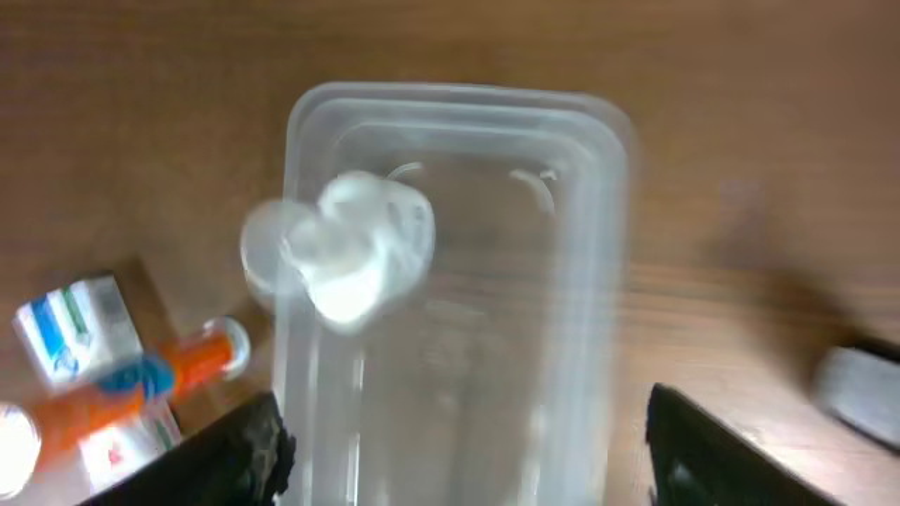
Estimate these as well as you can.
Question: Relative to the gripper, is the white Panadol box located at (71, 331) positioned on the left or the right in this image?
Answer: left

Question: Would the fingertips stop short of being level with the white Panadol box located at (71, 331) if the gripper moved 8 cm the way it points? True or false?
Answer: true

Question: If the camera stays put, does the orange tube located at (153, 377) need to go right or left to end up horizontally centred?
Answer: right

